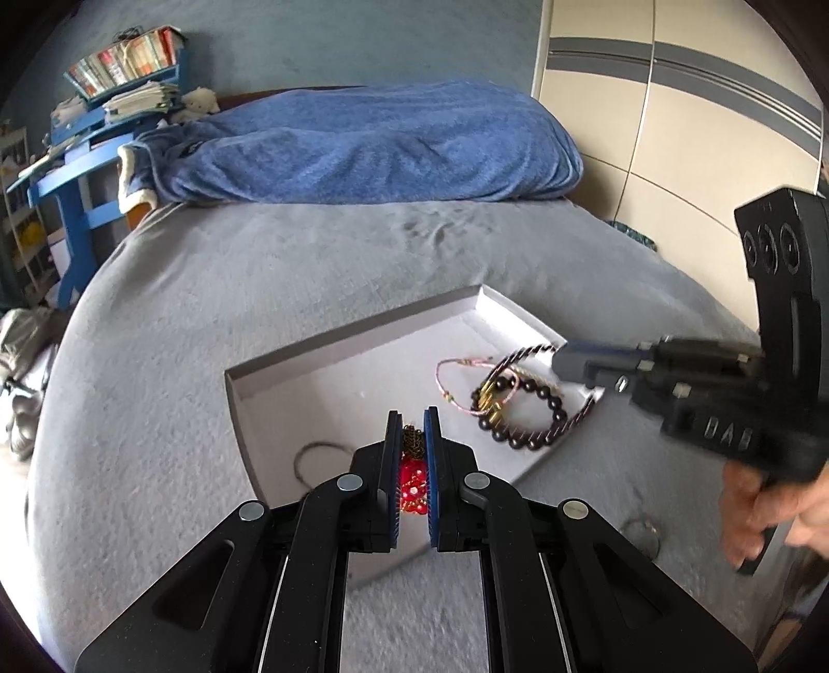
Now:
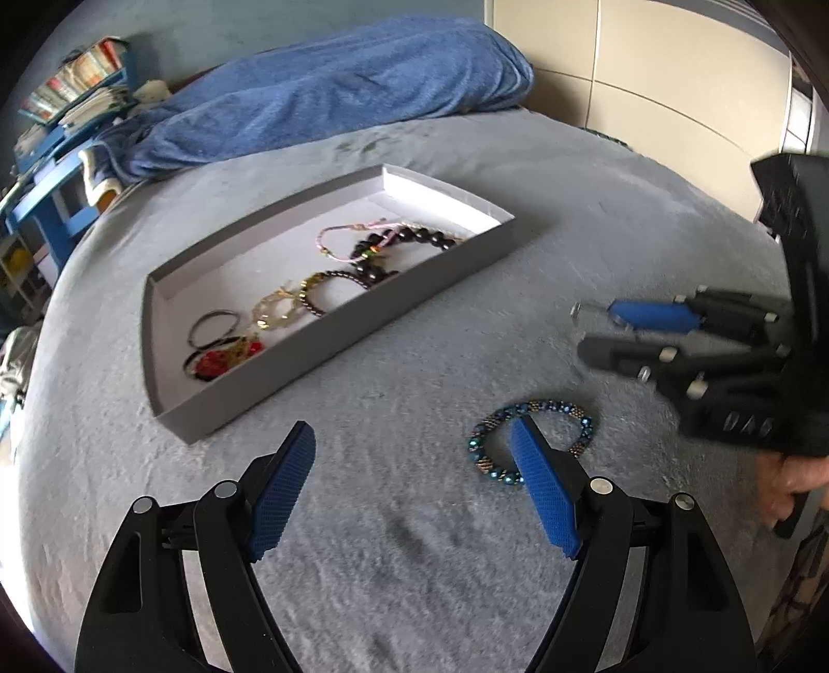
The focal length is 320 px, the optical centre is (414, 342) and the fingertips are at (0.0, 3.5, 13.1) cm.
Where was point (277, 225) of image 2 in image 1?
[375, 337]
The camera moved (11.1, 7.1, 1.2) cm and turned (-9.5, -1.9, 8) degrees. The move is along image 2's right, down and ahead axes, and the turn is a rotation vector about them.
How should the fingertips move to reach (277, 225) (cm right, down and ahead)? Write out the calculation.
Same point in image 1: (375, 337)
Lens distortion: too large to triangulate
Depth ~ 29.5 cm
Right of the camera ~ -14.3 cm
Down from the camera ~ -12.2 cm
Offset = (right, down, depth) - fingertips = (-14.3, -12.2, 29.5) - (0.0, 3.5, 13.1) = (-14.3, -15.7, 16.4) cm
Is that point where the fingertips would close? no
